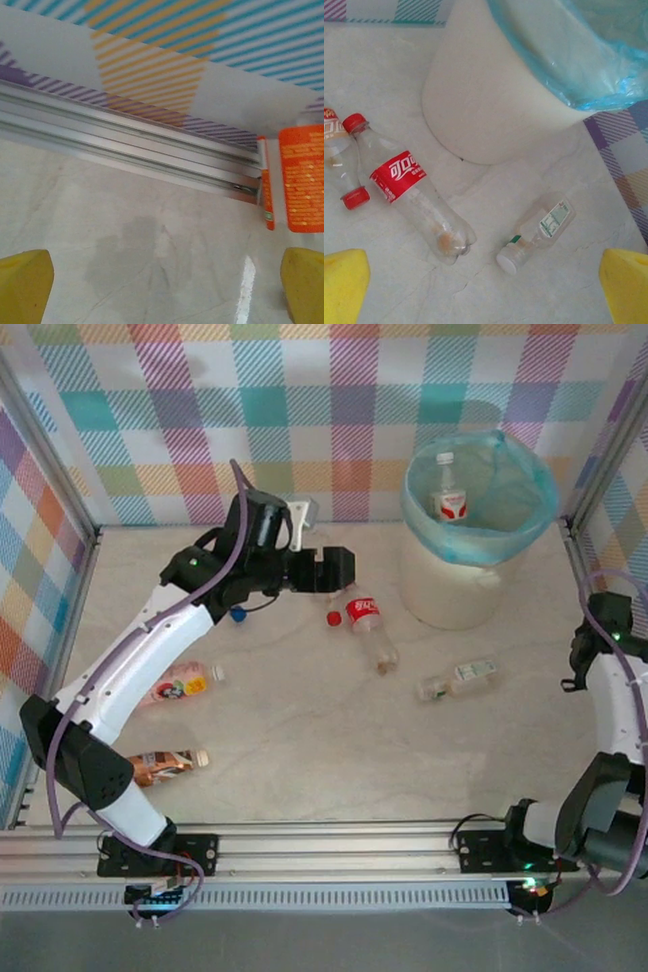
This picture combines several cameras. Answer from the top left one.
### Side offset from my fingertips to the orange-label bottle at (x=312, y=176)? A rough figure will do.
right by 103 mm

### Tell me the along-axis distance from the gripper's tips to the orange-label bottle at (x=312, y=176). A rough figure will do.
94 mm

